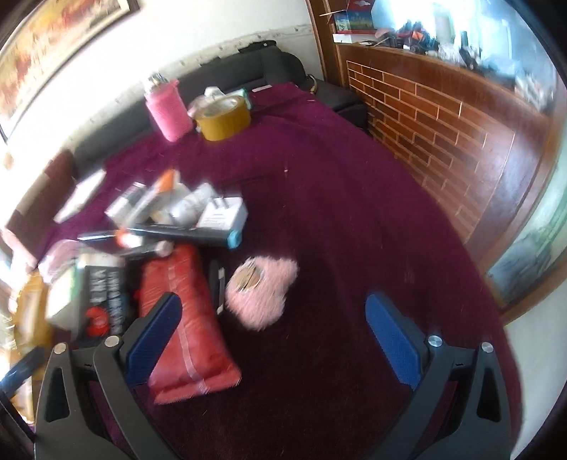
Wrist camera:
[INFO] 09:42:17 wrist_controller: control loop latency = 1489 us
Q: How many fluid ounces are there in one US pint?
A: There are 16 US fluid ounces in one US pint.
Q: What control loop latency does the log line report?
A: 1489 us
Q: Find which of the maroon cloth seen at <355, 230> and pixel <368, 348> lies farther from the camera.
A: The maroon cloth seen at <355, 230>
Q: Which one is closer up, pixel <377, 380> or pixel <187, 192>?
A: Pixel <377, 380>
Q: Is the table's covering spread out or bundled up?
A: The covering is spread out over the table.
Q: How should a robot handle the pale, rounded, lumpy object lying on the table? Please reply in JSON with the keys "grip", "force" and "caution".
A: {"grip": "close the fingers around opposite sides of the object", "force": "gentle, increasing only if it slips", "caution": "avoid disturbing the neighbouring items while lifting"}
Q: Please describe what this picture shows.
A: The picture shows a gripper with two dark, blue-tipped fingers above a table with a dark purple covering, on which assorted small items are clustered, with a dark sofa and wooden furniture in the background.
